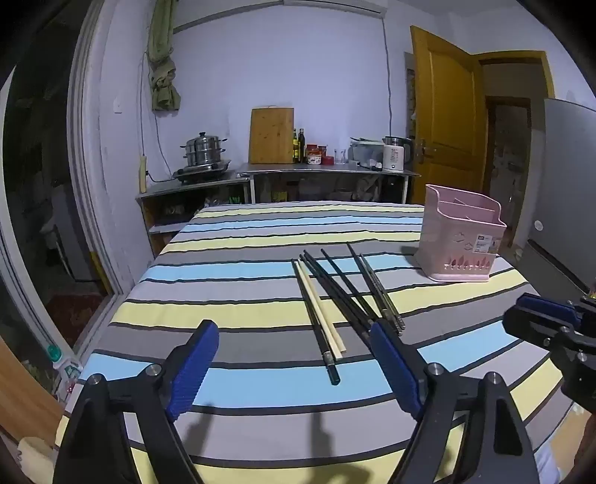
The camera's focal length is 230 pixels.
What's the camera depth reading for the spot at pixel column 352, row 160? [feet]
The distance from the camera to the spot at pixel column 352, row 160 is 5.3 ft.

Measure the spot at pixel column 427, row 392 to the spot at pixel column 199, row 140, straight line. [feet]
From the spot at pixel column 427, row 392 to the spot at pixel column 199, row 140 it is 5.0 ft.

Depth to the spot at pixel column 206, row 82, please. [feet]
Along the camera's viewing axis, the spot at pixel column 206, row 82 is 4.1 ft out.

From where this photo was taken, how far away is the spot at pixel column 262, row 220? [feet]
Measured from the camera, the spot at pixel column 262, row 220 is 1.8 ft away.

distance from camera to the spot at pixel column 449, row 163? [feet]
The z-distance from the camera to the spot at pixel column 449, row 163 is 4.5 ft.

